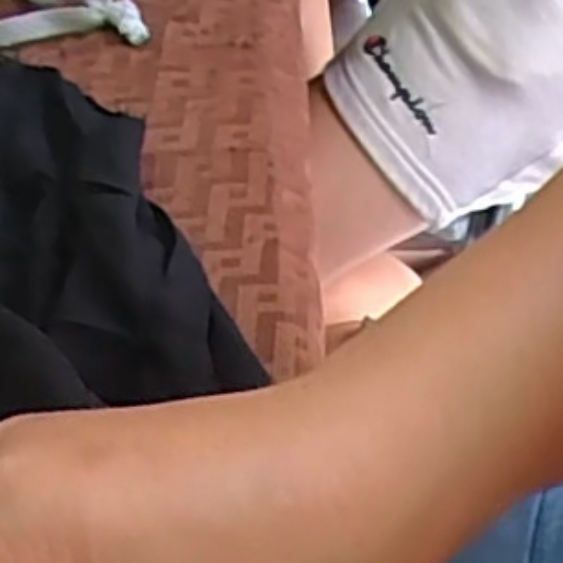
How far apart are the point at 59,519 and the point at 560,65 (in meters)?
0.535

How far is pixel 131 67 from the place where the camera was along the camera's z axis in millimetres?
409

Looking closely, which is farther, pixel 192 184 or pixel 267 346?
pixel 192 184

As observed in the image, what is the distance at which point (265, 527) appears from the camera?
17.6 centimetres

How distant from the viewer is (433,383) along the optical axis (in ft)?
0.689

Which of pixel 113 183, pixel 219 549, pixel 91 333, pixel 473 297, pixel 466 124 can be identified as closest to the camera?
pixel 219 549

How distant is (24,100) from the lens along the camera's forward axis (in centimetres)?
39.2

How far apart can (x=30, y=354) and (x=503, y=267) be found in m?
0.138

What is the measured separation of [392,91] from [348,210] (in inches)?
3.15

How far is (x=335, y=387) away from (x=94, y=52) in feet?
0.831

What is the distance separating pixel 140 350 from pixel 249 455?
0.129 metres

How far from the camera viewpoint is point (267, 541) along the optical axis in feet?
0.576

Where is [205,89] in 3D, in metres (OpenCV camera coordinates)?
(-0.030, -0.076, 0.402)

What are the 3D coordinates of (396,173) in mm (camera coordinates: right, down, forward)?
(71, -67, 633)

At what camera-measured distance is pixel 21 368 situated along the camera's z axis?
29.7 centimetres

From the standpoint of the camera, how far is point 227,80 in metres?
0.404

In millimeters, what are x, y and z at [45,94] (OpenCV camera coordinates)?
(-91, -72, 396)

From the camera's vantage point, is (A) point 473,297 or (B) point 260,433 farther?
(A) point 473,297

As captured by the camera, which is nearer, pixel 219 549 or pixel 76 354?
pixel 219 549

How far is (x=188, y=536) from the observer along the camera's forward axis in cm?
17.0

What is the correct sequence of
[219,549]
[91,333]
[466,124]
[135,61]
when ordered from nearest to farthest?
[219,549]
[91,333]
[135,61]
[466,124]

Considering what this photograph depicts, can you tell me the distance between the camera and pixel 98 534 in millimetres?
166

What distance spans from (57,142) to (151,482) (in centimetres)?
22.4
